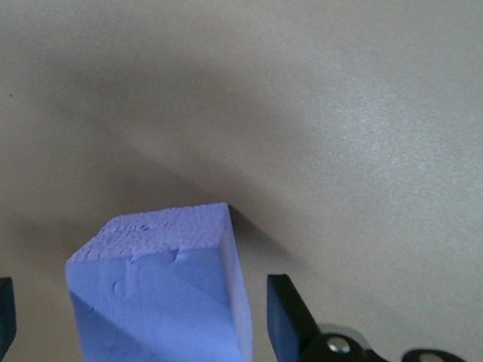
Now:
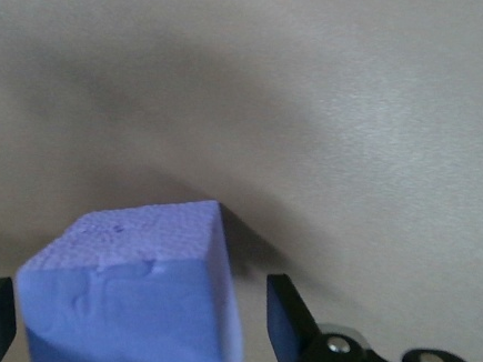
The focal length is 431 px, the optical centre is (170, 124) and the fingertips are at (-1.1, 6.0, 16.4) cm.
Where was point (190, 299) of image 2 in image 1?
[208, 280]
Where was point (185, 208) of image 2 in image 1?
[200, 209]
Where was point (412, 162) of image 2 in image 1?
[391, 165]
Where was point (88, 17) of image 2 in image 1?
[112, 49]
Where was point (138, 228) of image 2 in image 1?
[161, 226]
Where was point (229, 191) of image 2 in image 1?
[234, 192]
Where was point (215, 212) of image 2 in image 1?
[225, 212]
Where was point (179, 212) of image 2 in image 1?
[194, 213]
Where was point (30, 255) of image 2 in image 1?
[73, 250]
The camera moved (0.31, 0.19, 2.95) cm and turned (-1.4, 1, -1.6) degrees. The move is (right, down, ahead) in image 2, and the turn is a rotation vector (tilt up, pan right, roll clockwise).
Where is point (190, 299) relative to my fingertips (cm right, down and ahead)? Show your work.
Match in image 1: (208, 280)
Lens distortion: small
With the camera's turn undone = (208, 280) rotated by (1.4, -1, 1.6) degrees = (196, 269)
Parallax in y = 269 - 299 = -30 px
Pixels from centre = 269 - 124 = 145 px
Depth = (focal length · move down - pixels from centre · move ahead) / parallax = (431 · 0.19 - 145 · 2.95) / (-30) = (81.89 - 427.75) / (-30) = -345.86 / (-30) = 11.5 cm
Right of the camera = (x - centre x) · depth / focal length = (190 - 170) · 11.5 / 431 = 0.5 cm
Down from the camera = (y - centre y) · depth / focal length = (299 - 124) · 11.5 / 431 = 4.7 cm
From the fingertips = (right, down, depth) - fingertips = (0.5, 4.7, 11.5) - (-1.1, 6.0, 16.4) = (1.6, -1.3, -4.9) cm
Is that point where the fingertips would close? no
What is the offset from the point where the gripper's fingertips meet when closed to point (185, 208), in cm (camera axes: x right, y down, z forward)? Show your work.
Match in image 1: (200, 209)
Lens distortion: small
With the camera's turn undone = (200, 209) rotated by (1.4, -1, 1.6) degrees = (190, 199)
Parallax in y = 199 - 208 = -9 px, too small to triangulate
Depth ≈ 16.4 cm
Right of the camera = (x - centre x) · depth / focal length = (185 - 170) · 16.4 / 431 = 0.6 cm
Down from the camera = (y - centre y) · depth / focal length = (208 - 124) · 16.4 / 431 = 3.2 cm
From the fingertips = (right, down, depth) - fingertips = (0.6, 3.2, 16.4) - (-1.1, 6.0, 16.4) = (1.7, -2.8, 0.0) cm
Is that point where the fingertips would close? no
